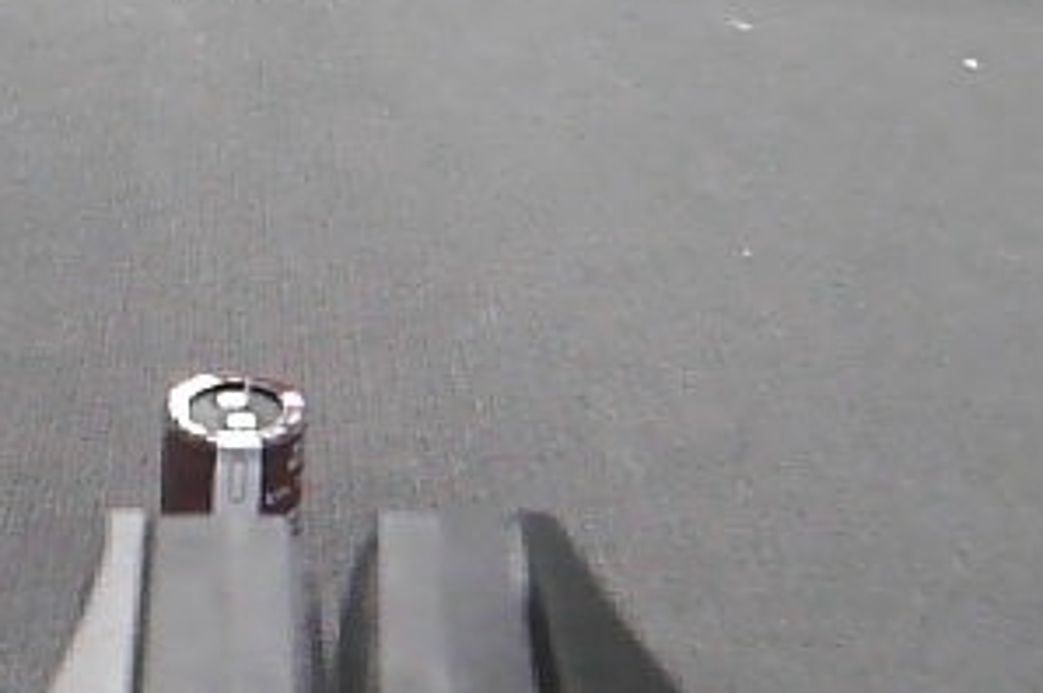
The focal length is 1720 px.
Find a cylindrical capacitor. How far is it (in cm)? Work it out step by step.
Position in the image: (229, 421)
Endpoints: (166, 444), (302, 444)
Apparent size = 302 - 166 = 136 px
Actual size ≈ 2.8 cm
Depth = focal length · actual size / apparent size = 1720 · 2.8 / 136 = 35.4 cm
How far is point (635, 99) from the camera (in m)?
0.657
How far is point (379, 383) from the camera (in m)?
0.446
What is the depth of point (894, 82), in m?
0.705
